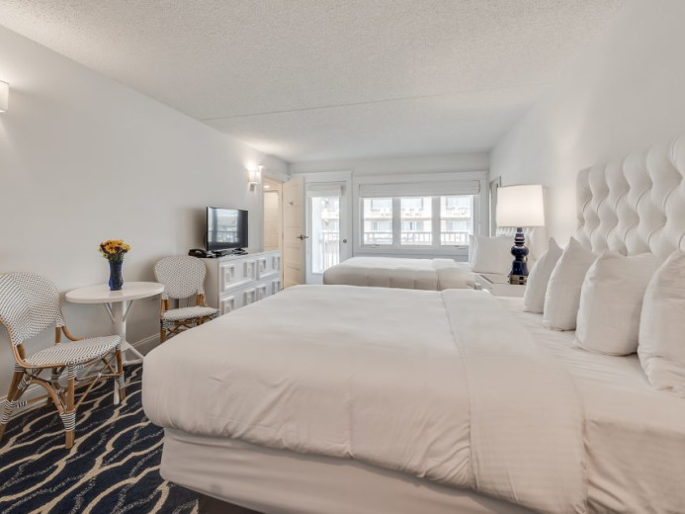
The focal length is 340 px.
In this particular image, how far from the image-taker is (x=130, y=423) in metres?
2.04

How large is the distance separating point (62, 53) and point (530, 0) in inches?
127

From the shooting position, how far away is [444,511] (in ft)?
3.63

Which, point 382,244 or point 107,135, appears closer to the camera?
point 107,135

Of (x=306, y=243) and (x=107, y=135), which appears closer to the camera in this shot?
(x=107, y=135)

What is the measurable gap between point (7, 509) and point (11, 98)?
242cm

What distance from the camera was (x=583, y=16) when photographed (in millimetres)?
2135

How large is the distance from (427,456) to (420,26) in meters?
2.42

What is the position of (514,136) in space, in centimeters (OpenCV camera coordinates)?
(211, -148, 423)

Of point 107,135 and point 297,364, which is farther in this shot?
point 107,135

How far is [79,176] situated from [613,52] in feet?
12.5

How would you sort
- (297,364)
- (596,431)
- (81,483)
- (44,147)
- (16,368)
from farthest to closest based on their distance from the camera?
(44,147) → (16,368) → (81,483) → (297,364) → (596,431)

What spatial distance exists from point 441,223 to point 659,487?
536 centimetres

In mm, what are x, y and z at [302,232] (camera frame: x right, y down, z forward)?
(-745, -451, 6241)

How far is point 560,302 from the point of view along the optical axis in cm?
171

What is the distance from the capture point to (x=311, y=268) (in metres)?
6.69

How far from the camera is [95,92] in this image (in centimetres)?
275

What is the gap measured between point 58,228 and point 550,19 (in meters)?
3.68

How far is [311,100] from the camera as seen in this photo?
342 centimetres

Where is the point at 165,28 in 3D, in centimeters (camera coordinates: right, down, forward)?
(-116, -150, 217)

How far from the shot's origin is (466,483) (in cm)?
105

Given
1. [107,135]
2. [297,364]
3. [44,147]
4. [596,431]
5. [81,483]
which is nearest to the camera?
[596,431]

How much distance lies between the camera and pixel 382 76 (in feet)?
9.58
